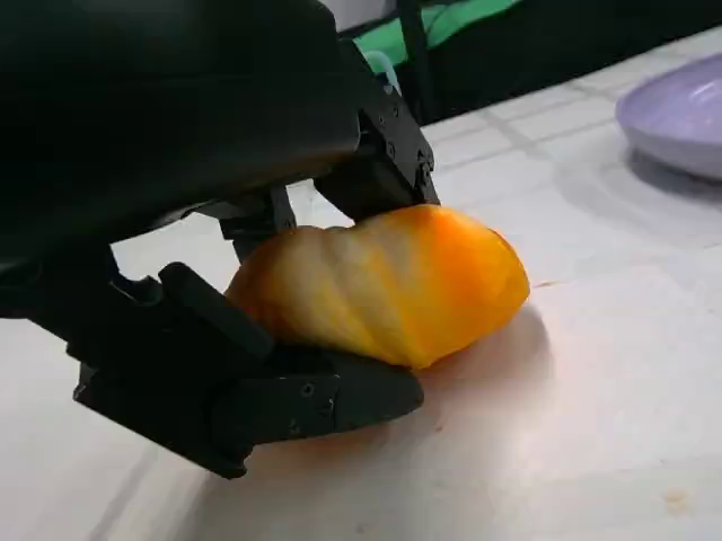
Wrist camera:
Can you tell me whether pixel (399, 262) or pixel (508, 25) is closer to the camera?
=> Pixel (399, 262).
Please compute the straight-line distance between pixel (475, 451) and pixel (508, 25).
=> 51.0 cm.
Who's closer to the camera, pixel (475, 451) or pixel (621, 304)?
=> Pixel (475, 451).
Are the camera and pixel (297, 390) separated by more than 20 cm? Yes or no?
=> No.
depth from camera for pixel (641, 290)
=> 15.1 cm.
